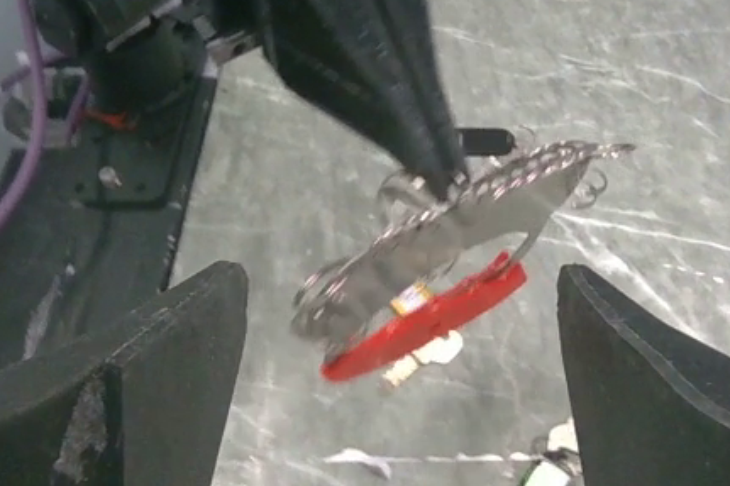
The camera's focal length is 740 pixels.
Are the gripper and the red clip seen at [390, 344] aligned to within 5 cm?
no
What is the forward (approach-axis) distance from the jaw tips to the red clip seen at [390, 344]?
4.3 cm from the fingertips.
